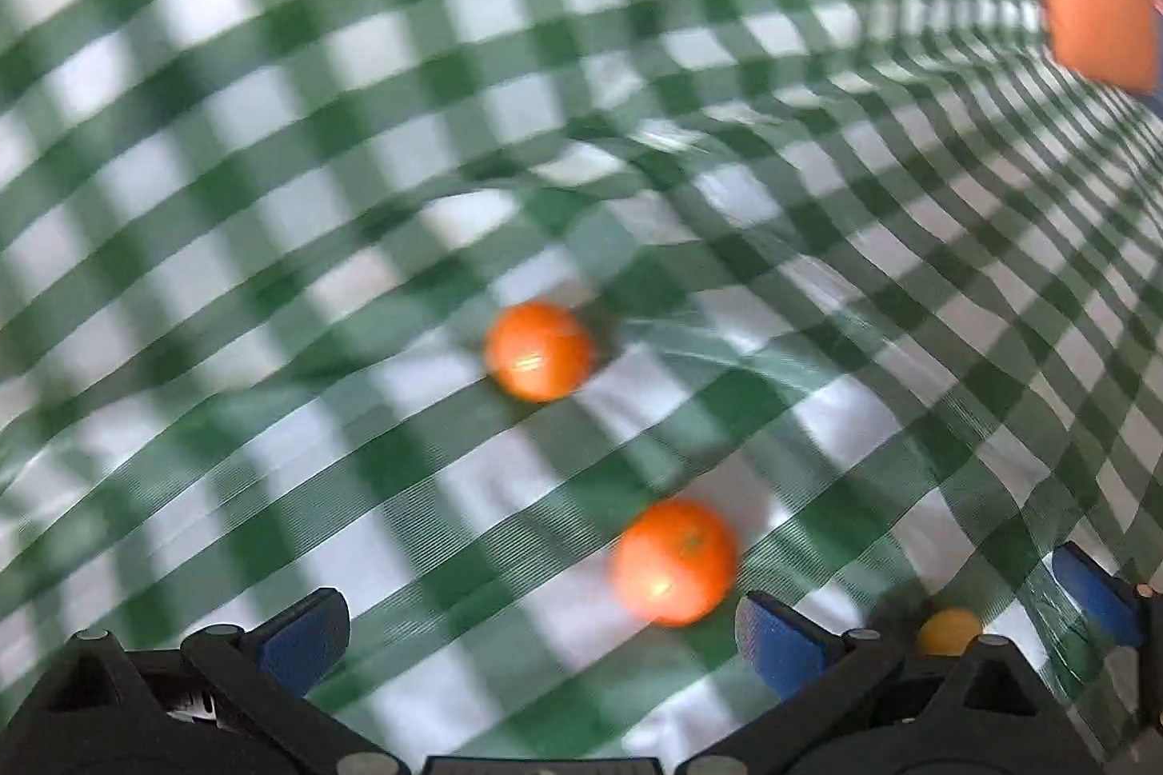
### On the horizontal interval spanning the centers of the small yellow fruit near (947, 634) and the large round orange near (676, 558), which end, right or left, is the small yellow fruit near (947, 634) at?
right

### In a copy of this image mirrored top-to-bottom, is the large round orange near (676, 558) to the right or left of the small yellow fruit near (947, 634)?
left

